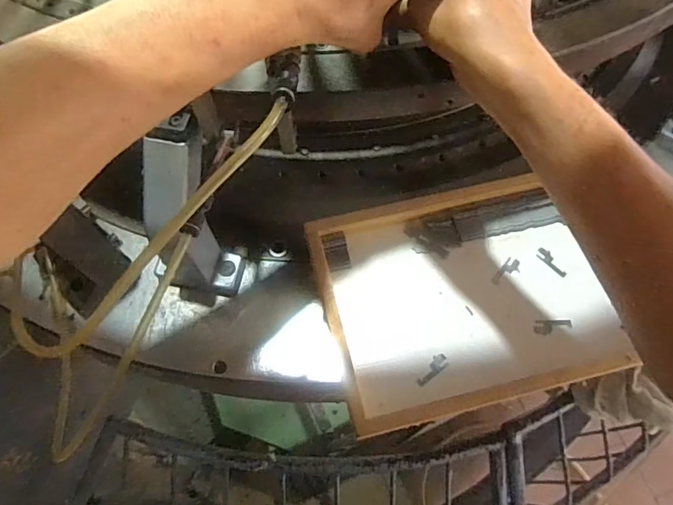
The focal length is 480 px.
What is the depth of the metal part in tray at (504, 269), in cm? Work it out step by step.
Endpoints: (517, 259), (495, 284)
True size ≈ 3.3 cm
Size in the image = sqrt((517 - 495)^2 + (284 - 259)^2) = 33 px
Distance from the camera = focal length * true size / size in the image = 480 * 3.3 / 33 = 48.0 cm
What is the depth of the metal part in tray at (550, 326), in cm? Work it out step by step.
Endpoints: (533, 328), (572, 325)
True size ≈ 3.6 cm
Size in the image = sqrt((572 - 533)^2 + (328 - 325)^2) = 39 px
Distance from the camera = focal length * true size / size in the image = 480 * 3.6 / 39 = 44.3 cm
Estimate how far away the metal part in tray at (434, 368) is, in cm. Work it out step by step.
Endpoints: (445, 355), (417, 384)
True size ≈ 3.6 cm
Size in the image = sqrt((445 - 417)^2 + (384 - 355)^2) = 40 px
Distance from the camera = focal length * true size / size in the image = 480 * 3.6 / 40 = 43.2 cm
